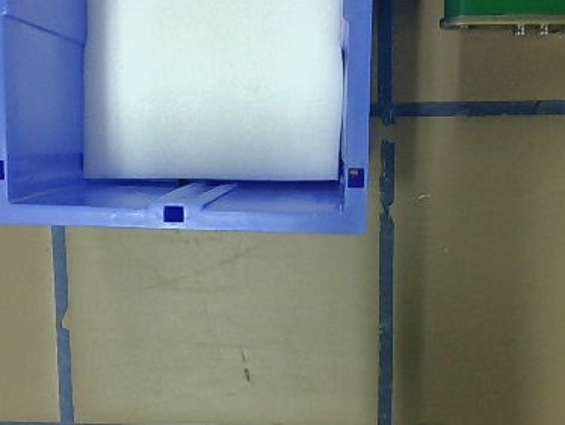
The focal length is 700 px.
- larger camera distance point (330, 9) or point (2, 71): point (330, 9)
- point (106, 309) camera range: 20.8 inches
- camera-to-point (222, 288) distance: 20.4 inches
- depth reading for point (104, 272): 20.7 inches
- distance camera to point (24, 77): 15.7 inches
